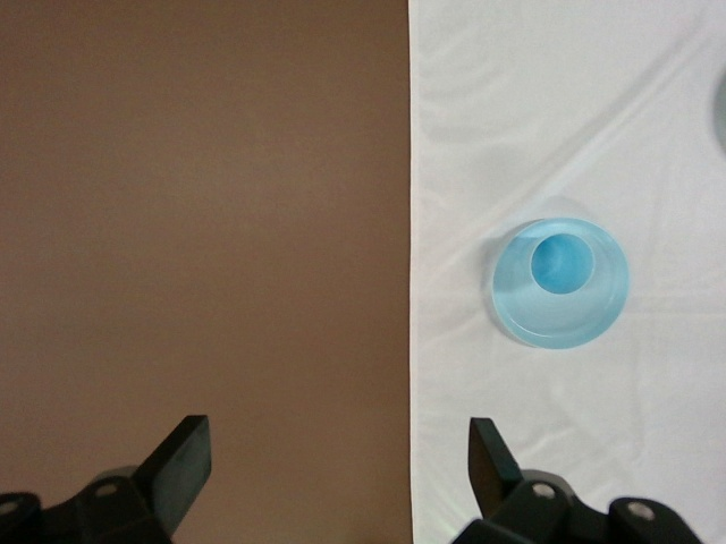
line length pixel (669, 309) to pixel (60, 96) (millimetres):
913
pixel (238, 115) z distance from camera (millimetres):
610
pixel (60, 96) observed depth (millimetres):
623
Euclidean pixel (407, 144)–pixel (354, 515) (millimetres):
572
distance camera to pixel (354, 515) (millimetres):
693
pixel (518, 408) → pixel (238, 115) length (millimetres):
583
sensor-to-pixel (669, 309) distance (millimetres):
609
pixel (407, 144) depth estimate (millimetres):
600
